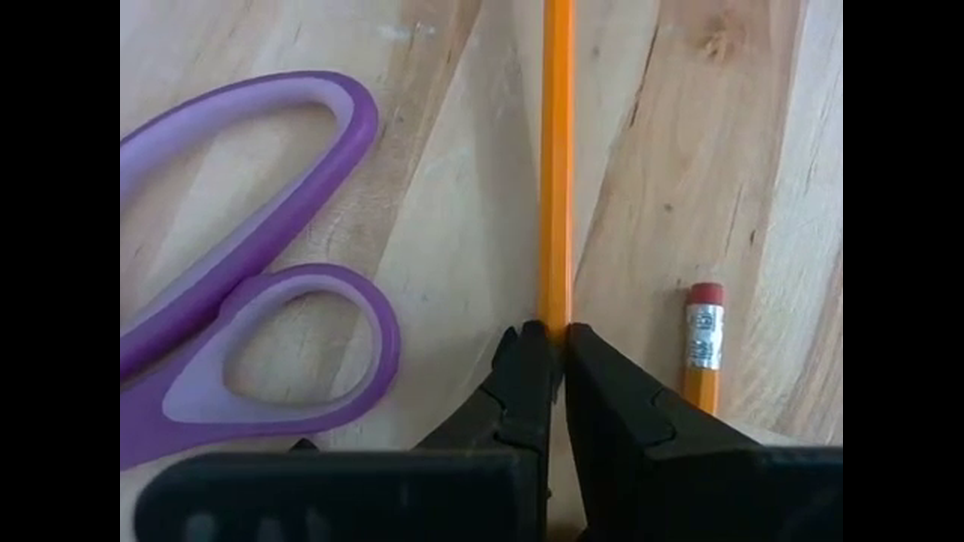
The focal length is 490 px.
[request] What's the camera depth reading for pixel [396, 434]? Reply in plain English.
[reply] It's roughly 10.5 cm from the lens.
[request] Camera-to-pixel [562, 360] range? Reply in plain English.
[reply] Pixel [562, 360] sits about 9.9 cm away.
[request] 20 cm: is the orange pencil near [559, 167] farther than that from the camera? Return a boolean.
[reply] false
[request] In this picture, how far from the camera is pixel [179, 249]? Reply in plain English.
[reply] Roughly 11.0 cm from the viewpoint.
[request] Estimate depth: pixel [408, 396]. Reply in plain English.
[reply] Somewhere near 10.7 cm.
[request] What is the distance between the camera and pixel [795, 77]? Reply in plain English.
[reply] I'd say 12.6 cm.
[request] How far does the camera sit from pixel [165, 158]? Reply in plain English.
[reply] Somewhere near 11.2 cm.
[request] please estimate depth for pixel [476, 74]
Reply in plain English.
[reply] I'd say 12.2 cm.
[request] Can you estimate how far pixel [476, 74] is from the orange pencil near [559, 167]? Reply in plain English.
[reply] That's roughly 3.3 cm.
